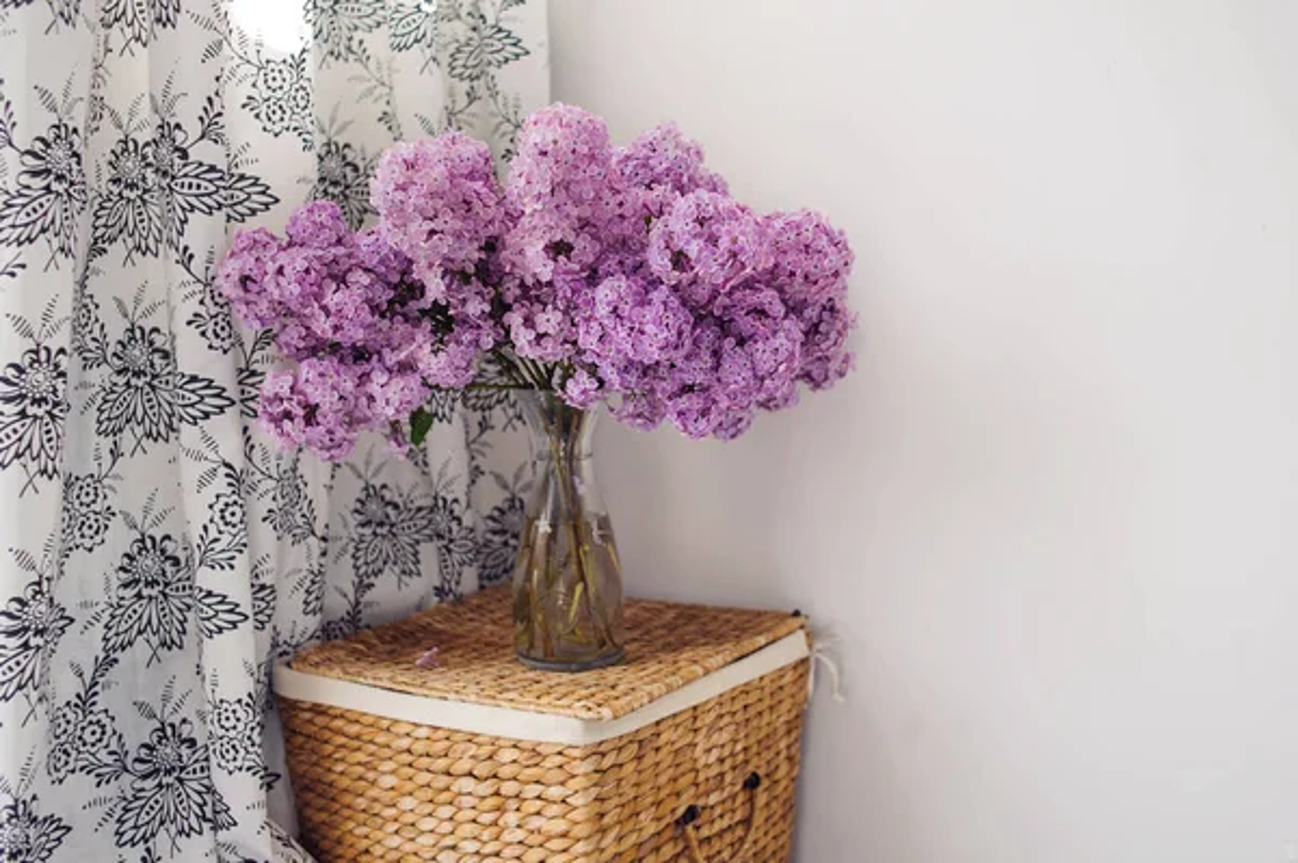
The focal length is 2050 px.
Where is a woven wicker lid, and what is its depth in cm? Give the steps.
Location: (535, 691)
Edge pixels: (293, 665), (803, 621)
Apparent span = sqrt((803 - 293)^2 + (665 - 621)^2) = 512 px
Physical span ≈ 47.6 cm
Distance = focal length * physical span / apparent span = 2050 * 47.6 / 512 = 190.6 cm
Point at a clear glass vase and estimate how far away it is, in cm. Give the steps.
Location: (565, 548)
Edge pixels: (554, 394), (572, 669)
Apparent span = sqrt((572 - 554)^2 + (669 - 394)^2) = 276 px
Physical span ≈ 25.2 cm
Distance = focal length * physical span / apparent span = 2050 * 25.2 / 276 = 187.2 cm
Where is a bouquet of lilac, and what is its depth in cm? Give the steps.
Location: (544, 290)
Edge pixels: (232, 299), (846, 277)
Apparent span = sqrt((846 - 232)^2 + (299 - 277)^2) = 614 px
Physical span ≈ 51.9 cm
Distance = focal length * physical span / apparent span = 2050 * 51.9 / 614 = 173.3 cm
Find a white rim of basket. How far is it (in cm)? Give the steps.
Location: (531, 719)
Edge pixels: (275, 693), (808, 654)
Apparent span = sqrt((808 - 275)^2 + (693 - 654)^2) = 534 px
Physical span ≈ 47.2 cm
Distance = focal length * physical span / apparent span = 2050 * 47.2 / 534 = 181.2 cm
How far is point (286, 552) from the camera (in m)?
1.90
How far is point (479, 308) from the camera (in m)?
1.73
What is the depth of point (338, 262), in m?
1.77
